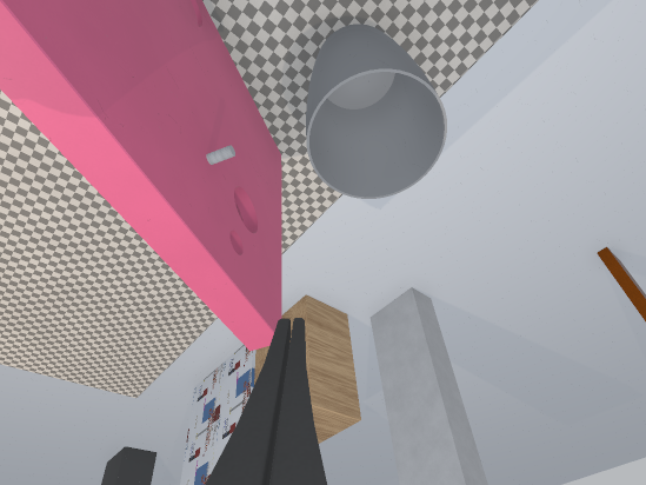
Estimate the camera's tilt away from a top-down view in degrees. 43°
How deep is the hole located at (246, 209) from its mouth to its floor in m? 0.010 meters
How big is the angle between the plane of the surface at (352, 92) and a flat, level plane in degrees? 0°
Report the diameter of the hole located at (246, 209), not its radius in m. 0.030 meters
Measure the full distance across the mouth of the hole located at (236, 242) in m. 0.014 meters
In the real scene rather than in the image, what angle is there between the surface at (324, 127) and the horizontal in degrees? 83°
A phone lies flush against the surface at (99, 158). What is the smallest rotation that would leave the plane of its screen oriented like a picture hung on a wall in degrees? 90°
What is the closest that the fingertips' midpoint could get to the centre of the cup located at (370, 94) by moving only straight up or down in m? 0.073 meters
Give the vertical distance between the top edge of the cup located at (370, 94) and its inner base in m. 0.107 meters
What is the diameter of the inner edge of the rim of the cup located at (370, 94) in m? 0.084 meters
